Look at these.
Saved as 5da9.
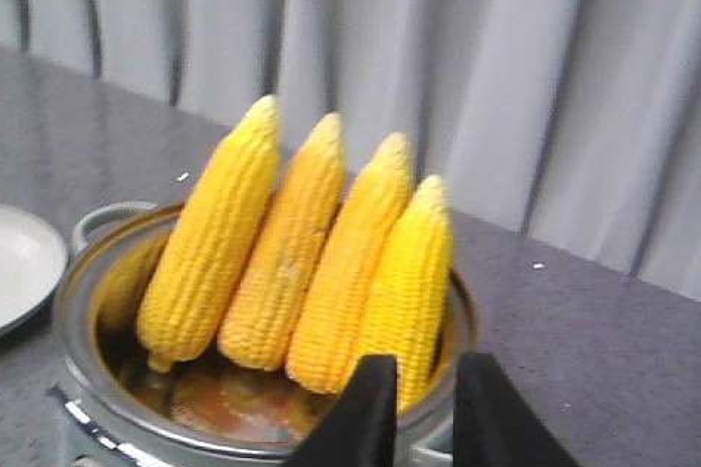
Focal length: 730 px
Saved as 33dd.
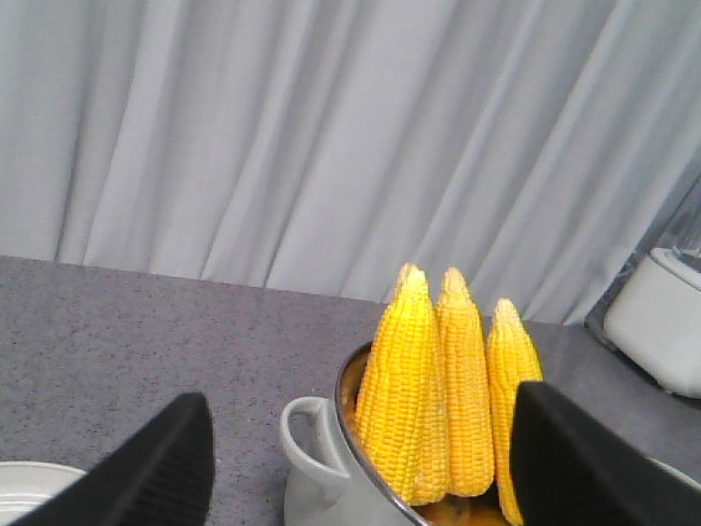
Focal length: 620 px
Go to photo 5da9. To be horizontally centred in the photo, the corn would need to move right.
